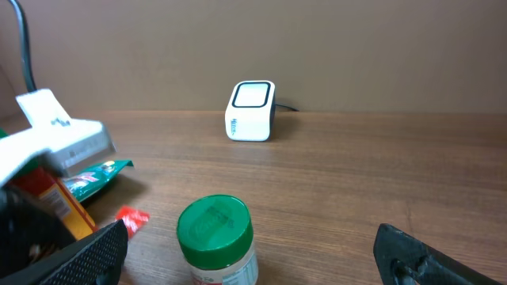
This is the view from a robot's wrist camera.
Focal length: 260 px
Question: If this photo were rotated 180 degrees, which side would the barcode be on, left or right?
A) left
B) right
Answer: B

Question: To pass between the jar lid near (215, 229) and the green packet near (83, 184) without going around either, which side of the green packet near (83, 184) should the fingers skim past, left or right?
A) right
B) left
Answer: A

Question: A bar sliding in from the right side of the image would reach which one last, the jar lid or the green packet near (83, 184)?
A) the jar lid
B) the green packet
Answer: B

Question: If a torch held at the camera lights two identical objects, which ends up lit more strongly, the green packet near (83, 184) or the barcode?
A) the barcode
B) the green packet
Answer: A

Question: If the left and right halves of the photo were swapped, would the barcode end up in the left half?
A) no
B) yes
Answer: A

